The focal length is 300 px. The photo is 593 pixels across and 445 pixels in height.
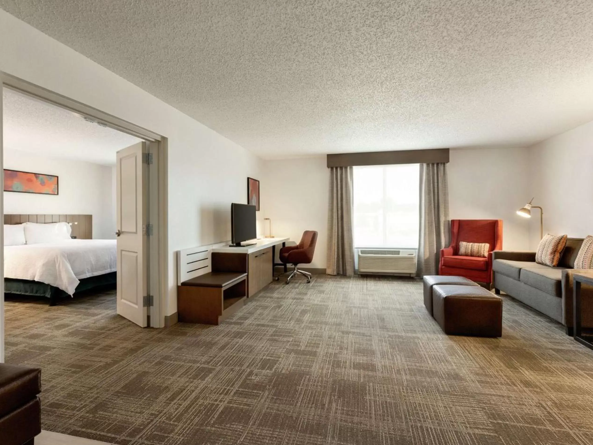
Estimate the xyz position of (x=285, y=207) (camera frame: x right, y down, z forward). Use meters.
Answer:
(-0.24, -0.33, 6.53)

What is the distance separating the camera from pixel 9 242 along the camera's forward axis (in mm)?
4888

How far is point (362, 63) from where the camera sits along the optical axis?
2.41 metres

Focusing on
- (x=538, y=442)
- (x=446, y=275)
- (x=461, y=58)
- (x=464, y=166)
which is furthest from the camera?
(x=464, y=166)

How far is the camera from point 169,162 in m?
3.24

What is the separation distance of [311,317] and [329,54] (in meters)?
2.71

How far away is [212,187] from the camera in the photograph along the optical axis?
4.26m

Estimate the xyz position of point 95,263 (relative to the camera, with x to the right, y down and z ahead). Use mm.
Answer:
(-3061, 625, 4566)

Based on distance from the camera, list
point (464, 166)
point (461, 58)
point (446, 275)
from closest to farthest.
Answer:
1. point (461, 58)
2. point (446, 275)
3. point (464, 166)

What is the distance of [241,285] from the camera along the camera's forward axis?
4.15 meters

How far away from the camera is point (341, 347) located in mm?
2756

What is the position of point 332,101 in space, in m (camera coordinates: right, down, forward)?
(0.38, -1.30, 3.24)

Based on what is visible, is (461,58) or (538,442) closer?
(538,442)

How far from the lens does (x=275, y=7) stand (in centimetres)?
175

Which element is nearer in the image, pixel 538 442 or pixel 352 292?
pixel 538 442

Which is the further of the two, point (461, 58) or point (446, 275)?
point (446, 275)

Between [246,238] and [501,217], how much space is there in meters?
4.68

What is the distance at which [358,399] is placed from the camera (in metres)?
1.98

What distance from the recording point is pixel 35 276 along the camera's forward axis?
407cm

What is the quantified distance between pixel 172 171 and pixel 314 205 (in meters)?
3.56

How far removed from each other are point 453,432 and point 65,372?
2686mm

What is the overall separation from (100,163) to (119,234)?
468cm

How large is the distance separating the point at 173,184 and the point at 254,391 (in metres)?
2.28
